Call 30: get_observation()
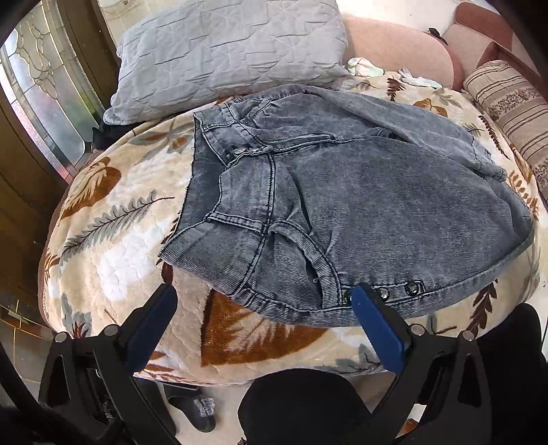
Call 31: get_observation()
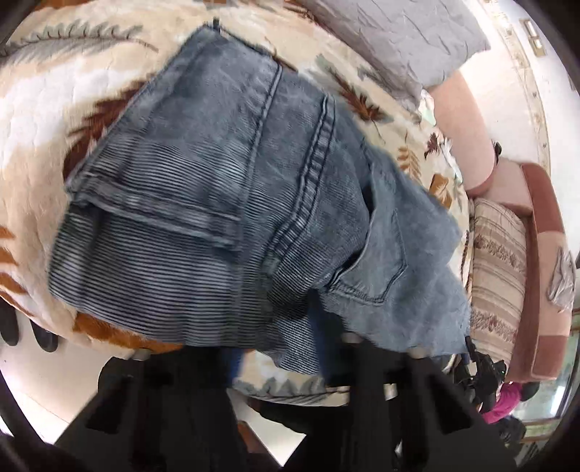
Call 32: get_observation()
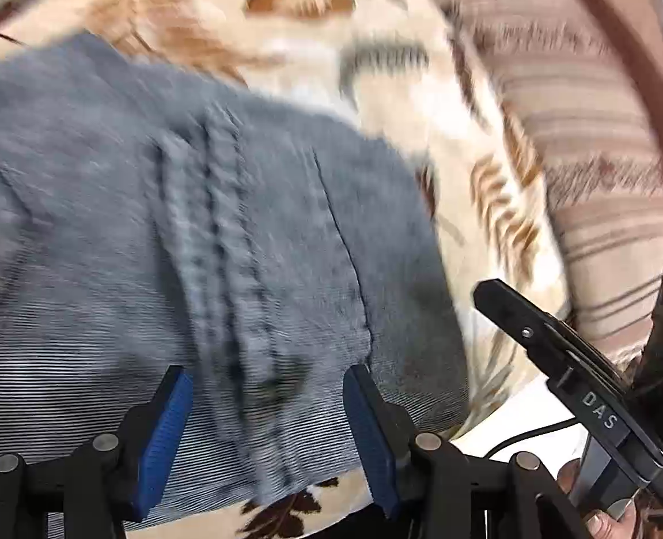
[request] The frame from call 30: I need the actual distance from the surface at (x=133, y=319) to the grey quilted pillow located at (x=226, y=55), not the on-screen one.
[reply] 48.0 cm
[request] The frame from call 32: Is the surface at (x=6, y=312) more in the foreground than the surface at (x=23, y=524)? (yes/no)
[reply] no
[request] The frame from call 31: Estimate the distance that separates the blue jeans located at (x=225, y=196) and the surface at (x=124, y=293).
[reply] It comes to 6.3 cm.
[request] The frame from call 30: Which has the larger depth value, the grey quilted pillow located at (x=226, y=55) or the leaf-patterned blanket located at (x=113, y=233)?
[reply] That would be the grey quilted pillow.
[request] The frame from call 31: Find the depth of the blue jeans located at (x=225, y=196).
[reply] It's roughly 9.9 cm from the lens.
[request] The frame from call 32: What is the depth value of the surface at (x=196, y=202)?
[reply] 14.0 cm, roughly.
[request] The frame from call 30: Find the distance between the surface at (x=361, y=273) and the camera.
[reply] The depth is 16.6 cm.
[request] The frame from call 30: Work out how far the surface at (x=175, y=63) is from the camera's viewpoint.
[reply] It's about 33.5 cm away.
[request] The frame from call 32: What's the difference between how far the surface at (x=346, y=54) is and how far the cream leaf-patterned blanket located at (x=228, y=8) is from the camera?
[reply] Looks like 5.6 cm.
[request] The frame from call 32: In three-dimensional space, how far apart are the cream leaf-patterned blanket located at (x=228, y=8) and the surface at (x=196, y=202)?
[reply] Roughly 22.4 cm.
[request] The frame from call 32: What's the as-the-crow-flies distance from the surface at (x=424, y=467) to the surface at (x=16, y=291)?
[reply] About 15.8 cm.
